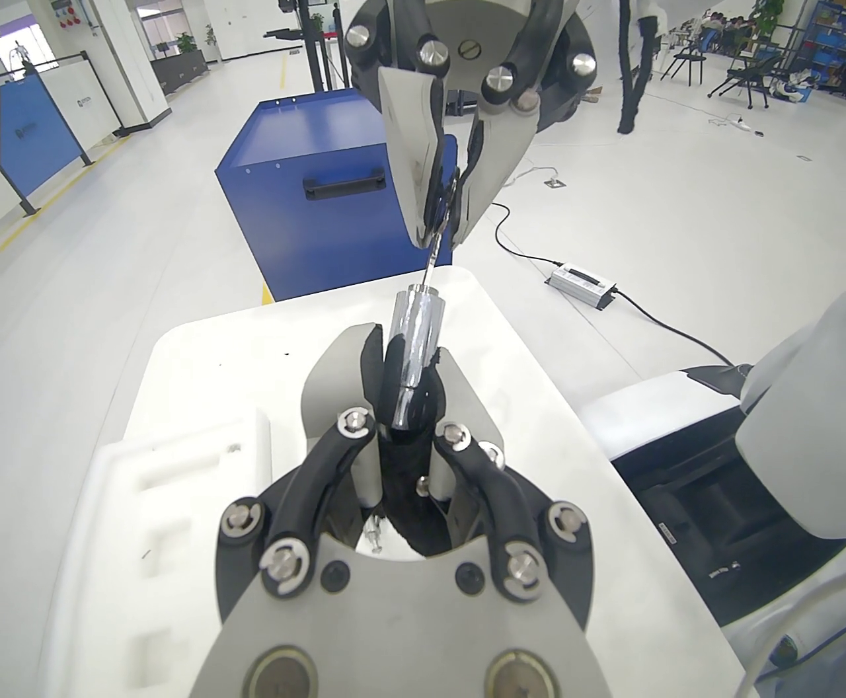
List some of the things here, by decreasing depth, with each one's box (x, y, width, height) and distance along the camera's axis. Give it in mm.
- green potted plant: [176, 33, 21, 21], 5001 mm
- black folding chair: [660, 29, 57, 58], 4340 mm
- silver power adapter: [546, 263, 70, 47], 1378 mm
- blue metal cabinet: [215, 90, 213, 210], 531 mm
- white foam tray: [39, 411, 233, 287], 263 mm

